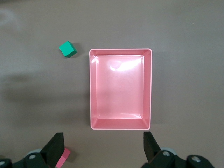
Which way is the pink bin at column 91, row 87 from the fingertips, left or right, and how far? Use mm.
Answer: left 72
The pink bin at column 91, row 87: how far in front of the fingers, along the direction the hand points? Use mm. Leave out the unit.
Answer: 400
